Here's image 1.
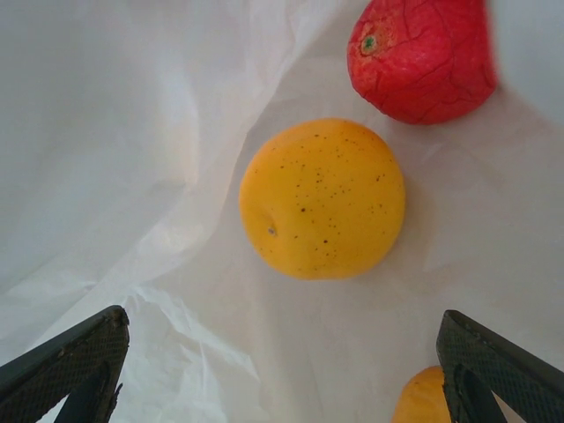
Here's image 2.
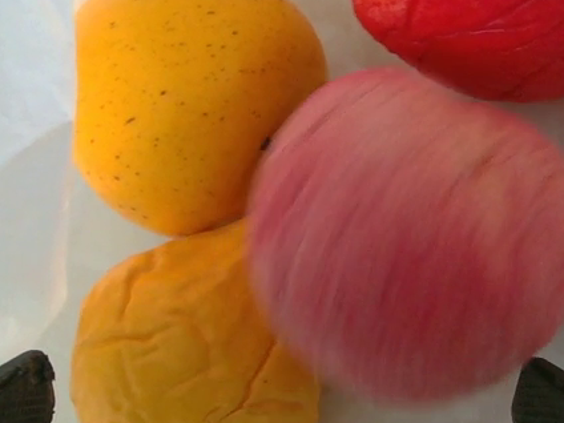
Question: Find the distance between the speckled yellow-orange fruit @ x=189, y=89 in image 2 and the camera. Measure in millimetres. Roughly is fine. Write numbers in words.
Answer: one hundred nineteen millimetres

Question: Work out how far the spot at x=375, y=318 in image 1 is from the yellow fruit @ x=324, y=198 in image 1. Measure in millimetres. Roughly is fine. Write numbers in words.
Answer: seventy-seven millimetres

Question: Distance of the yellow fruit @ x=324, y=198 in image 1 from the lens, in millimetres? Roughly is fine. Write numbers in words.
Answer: one hundred forty-four millimetres

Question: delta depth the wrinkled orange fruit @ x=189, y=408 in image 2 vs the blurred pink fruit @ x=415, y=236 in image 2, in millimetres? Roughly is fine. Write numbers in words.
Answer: twenty-five millimetres

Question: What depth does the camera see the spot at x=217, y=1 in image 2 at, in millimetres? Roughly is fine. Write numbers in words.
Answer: one hundred twenty-three millimetres

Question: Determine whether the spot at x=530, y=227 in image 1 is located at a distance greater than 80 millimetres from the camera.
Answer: yes

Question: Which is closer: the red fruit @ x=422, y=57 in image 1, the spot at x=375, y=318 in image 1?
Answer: the red fruit @ x=422, y=57 in image 1

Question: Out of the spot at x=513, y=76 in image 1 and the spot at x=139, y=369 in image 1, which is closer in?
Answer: the spot at x=513, y=76 in image 1

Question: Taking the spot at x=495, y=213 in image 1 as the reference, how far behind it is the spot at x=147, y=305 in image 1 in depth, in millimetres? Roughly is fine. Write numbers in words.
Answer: two hundred eight millimetres

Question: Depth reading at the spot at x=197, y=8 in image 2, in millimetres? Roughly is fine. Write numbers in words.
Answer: one hundred twenty-two millimetres

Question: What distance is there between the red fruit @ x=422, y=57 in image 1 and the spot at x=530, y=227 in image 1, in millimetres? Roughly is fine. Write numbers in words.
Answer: eighty millimetres

